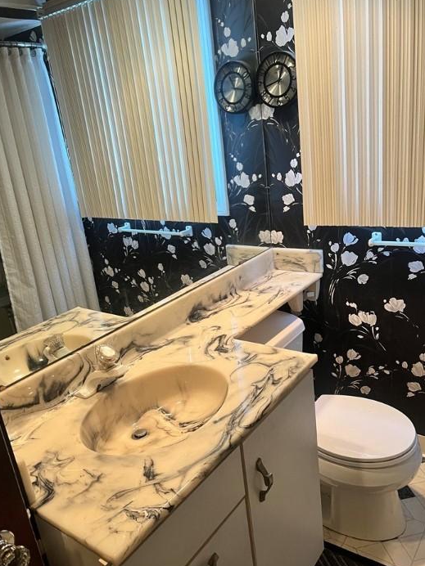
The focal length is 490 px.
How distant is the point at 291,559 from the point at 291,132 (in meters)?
1.58

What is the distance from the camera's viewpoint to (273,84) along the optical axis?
203 centimetres

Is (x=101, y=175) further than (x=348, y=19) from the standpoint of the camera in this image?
No

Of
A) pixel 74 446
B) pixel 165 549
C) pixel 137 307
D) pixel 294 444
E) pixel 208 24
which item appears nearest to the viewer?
pixel 165 549

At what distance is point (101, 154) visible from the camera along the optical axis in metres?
1.50

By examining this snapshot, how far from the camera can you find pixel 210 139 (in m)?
1.99

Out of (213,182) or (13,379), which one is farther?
(213,182)

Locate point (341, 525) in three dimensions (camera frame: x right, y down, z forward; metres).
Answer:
(0.49, 0.92, 1.82)

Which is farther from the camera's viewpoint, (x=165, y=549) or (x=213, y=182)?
(x=213, y=182)

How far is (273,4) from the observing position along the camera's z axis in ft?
6.45

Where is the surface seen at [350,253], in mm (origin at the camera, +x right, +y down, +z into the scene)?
(588, -123, 2078)

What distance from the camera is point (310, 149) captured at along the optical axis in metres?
2.01

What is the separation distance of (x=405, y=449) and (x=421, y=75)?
127cm

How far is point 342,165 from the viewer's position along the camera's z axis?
1939 millimetres

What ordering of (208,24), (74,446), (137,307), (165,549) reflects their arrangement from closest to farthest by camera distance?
1. (165,549)
2. (74,446)
3. (137,307)
4. (208,24)

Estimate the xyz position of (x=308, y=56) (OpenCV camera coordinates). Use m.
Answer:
(0.37, -0.87, 1.90)

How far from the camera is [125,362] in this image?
149 centimetres

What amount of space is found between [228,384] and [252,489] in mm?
262

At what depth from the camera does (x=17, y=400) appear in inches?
47.8

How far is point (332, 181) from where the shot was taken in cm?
198

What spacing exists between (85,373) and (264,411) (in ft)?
1.77

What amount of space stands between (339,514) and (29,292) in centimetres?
138

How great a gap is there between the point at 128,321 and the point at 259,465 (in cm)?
63
